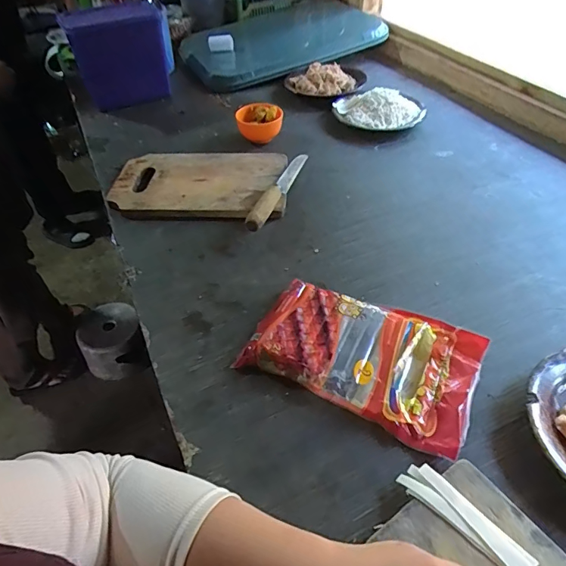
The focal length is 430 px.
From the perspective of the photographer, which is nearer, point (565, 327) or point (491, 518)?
point (491, 518)

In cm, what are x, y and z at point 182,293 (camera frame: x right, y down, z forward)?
(-13.2, 1.4, 56.6)

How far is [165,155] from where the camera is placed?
779 millimetres

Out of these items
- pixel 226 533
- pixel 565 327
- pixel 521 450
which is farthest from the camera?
pixel 565 327

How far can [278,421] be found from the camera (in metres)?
0.433

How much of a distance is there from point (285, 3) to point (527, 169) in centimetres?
103.2

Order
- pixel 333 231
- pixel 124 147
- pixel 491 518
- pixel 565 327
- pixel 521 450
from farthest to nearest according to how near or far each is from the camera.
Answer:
pixel 124 147
pixel 333 231
pixel 565 327
pixel 521 450
pixel 491 518

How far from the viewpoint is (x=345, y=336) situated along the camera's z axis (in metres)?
0.471

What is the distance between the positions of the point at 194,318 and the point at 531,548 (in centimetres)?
39.8

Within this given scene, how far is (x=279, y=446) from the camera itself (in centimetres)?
41.6

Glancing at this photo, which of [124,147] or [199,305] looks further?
[124,147]

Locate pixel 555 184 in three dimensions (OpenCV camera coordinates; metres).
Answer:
(0.458, -0.166, 0.720)

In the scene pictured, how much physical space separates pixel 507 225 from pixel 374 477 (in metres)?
0.445

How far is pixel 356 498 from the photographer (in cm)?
38.2

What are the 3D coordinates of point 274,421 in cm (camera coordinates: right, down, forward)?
(-0.9, 14.0, 43.3)

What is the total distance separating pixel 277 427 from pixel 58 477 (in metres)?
0.195

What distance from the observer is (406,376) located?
0.457m

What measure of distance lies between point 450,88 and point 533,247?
527mm

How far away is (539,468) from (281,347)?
268 mm

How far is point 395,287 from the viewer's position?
1.828ft

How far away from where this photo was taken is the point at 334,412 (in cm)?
43.6

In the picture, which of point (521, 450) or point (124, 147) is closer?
point (521, 450)

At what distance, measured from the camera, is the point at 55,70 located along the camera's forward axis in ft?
4.326
